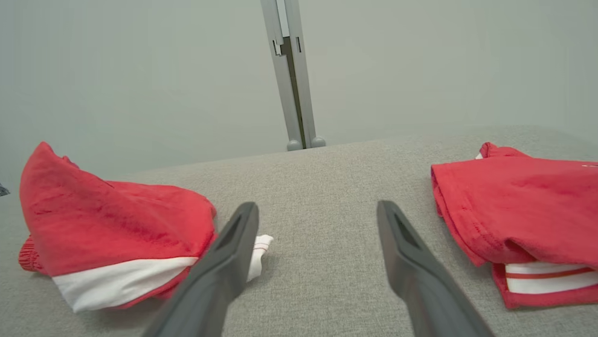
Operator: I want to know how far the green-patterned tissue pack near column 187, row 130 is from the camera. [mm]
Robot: no green-patterned tissue pack in this image
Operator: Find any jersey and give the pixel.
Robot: column 560, row 217
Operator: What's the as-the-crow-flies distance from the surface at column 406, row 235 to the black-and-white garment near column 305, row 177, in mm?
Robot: not in frame
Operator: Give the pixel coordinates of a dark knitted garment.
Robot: not in this picture
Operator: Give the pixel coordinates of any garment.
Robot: column 108, row 223
